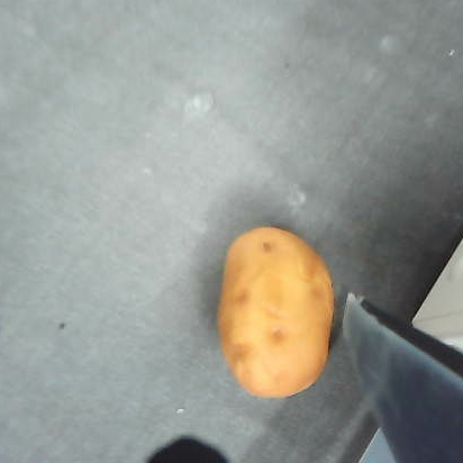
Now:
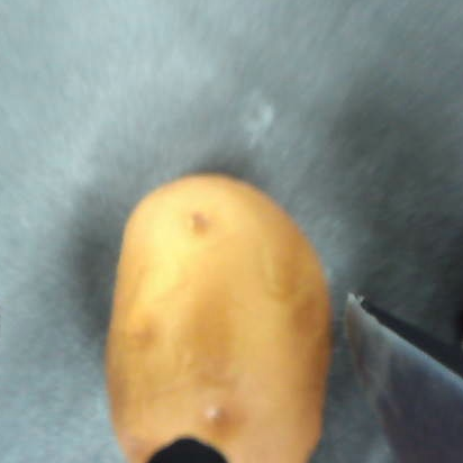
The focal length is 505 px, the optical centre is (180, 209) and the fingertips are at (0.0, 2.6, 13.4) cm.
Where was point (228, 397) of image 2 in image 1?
[281, 324]
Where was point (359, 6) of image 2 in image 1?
[355, 138]
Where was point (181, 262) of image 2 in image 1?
[258, 264]
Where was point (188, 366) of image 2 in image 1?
[262, 309]
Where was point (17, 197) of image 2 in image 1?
[165, 239]
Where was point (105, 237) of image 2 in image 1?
[211, 262]
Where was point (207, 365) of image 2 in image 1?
[271, 309]
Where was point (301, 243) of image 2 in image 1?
[317, 258]
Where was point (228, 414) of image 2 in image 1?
[281, 330]
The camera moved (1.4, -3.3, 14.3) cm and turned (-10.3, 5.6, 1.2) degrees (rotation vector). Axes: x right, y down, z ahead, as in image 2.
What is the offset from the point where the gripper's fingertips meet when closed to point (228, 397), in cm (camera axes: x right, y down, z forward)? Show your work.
Match in image 1: (281, 324)
Lens distortion: small
Corrected for the turn = (281, 324) rotated by (10.3, -5.6, -1.2) degrees = (230, 229)
Shift in y = 229 - 397 = -168 px
Pixels from centre = 229 - 209 = 20 px
Depth = (focal length * move down - pixels from centre * move ahead) / shift = (505 * (-3.3) - 20 * 14.3) / (-168) = (-1666.5 - 286) / (-168) = -1952.5 / (-168) = 11.6 cm
Right of the camera = (x - centre x) * depth / focal length = (228 - 180) * 11.6 / 505 = 1.1 cm
Down from the camera = (y - centre y) * depth / focal length = (397 - 209) * 11.6 / 505 = 4.3 cm
Offset = (right, down, depth) - fingertips = (1.1, 4.3, 11.6) - (0.0, 2.6, 13.4) = (1.1, 1.7, -1.8) cm
Between the fingers? yes
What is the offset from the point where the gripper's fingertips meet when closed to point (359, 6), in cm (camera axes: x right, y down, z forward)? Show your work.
Match in image 1: (355, 138)
Lens distortion: small
Corrected for the turn = (355, 138) rotated by (10.3, -5.6, -1.2) degrees = (305, 42)
Shift in x = 305 - 359 = -54 px
Pixels from centre = 305 - 180 = 125 px
Depth = (focal length * move right - pixels from centre * move ahead) / shift = (505 * 1.4 - 125 * 14.3) / (-54) = (707 - 1787.5) / (-54) = -1080.5 / (-54) = 20.0 cm
Right of the camera = (x - centre x) * depth / focal length = (359 - 180) * 20.0 / 505 = 7.1 cm
Down from the camera = (y - centre y) * depth / focal length = (6 - 209) * 20.0 / 505 = -8.0 cm
Offset = (right, down, depth) - fingertips = (7.1, -8.0, 20.0) - (0.0, 2.6, 13.4) = (7.1, -10.6, 6.6) cm
Between the fingers? no
